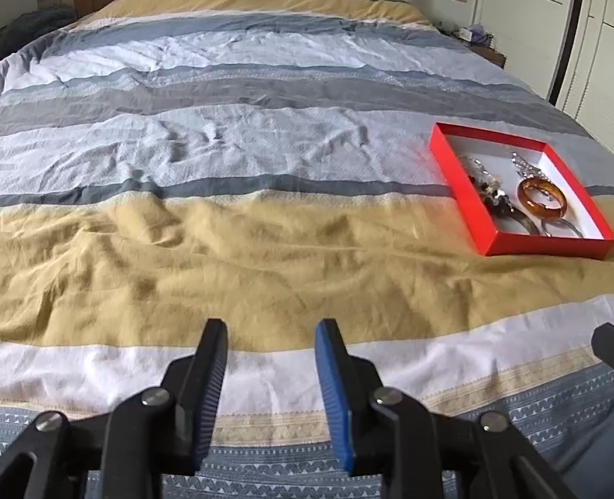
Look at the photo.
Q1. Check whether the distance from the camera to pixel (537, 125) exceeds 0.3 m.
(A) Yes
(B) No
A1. (A) Yes

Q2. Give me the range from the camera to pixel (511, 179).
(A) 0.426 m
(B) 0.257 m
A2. (A) 0.426 m

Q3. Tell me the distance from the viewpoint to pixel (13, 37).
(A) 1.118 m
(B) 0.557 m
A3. (A) 1.118 m

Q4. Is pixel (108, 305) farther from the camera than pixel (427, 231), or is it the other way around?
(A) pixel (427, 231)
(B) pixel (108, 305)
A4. (A) pixel (427, 231)

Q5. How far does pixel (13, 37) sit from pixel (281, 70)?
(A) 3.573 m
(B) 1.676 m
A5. (B) 1.676 m

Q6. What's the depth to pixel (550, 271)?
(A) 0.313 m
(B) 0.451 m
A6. (A) 0.313 m

